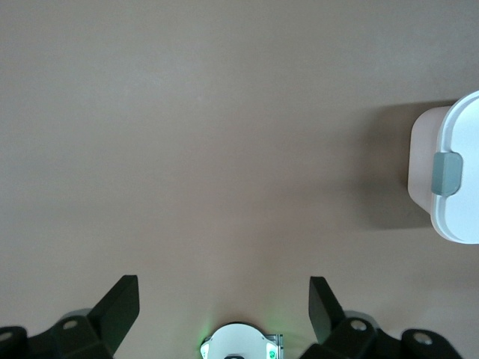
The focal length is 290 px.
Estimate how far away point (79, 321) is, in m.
0.109
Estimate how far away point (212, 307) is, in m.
0.693
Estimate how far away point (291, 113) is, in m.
0.567
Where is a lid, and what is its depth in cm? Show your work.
Location: (454, 213)
Endpoints: (455, 103), (455, 241)
Apparent size = 241 - 103 = 138 px
True size ≈ 21.7 cm
Depth = focal length × true size / apparent size = 290 × 21.7 / 138 = 45.6 cm
